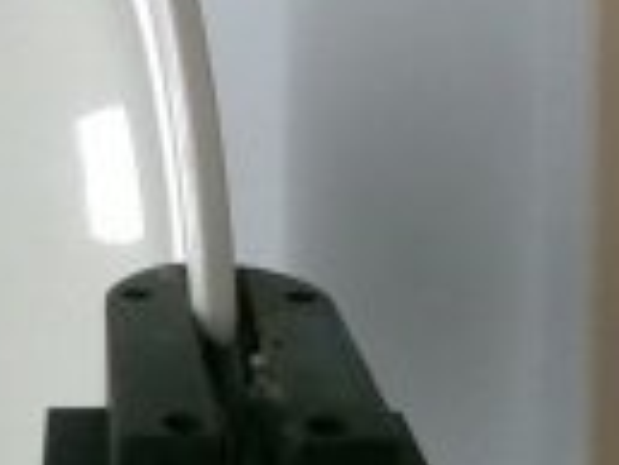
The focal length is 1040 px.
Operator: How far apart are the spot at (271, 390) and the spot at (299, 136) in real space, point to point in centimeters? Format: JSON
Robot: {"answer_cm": 21.3}
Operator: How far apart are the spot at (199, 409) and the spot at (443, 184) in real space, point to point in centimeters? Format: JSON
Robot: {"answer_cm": 17.4}
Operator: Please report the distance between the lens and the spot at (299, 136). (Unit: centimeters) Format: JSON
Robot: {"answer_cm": 29.5}
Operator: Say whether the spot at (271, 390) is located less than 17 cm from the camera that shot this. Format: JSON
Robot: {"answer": true}
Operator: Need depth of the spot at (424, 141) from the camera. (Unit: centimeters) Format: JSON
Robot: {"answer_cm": 25.7}
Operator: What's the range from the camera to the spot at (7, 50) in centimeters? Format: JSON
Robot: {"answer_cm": 18.6}
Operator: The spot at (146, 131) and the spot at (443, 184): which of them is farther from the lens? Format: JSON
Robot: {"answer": "spot at (443, 184)"}
